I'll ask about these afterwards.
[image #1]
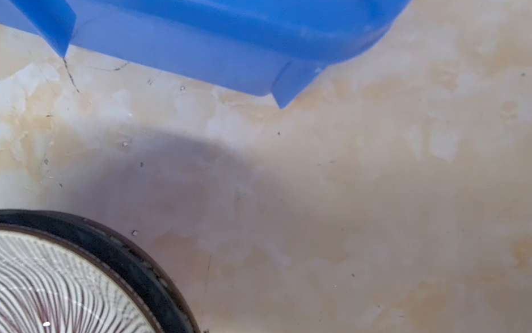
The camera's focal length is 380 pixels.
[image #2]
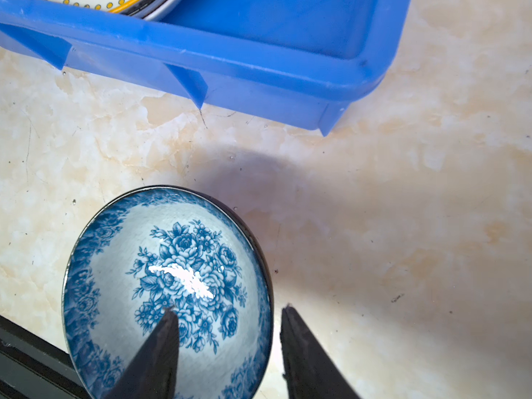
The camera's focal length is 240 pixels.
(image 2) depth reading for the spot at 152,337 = 8 centimeters
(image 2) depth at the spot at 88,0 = 17 centimeters
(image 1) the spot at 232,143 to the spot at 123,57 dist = 6 centimeters
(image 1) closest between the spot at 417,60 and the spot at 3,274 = the spot at 3,274
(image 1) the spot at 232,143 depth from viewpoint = 18 centimeters
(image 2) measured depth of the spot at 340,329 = 19 centimeters
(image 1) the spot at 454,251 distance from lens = 19 centimeters
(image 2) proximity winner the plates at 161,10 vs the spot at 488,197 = the plates at 161,10
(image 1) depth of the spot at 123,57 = 17 centimeters
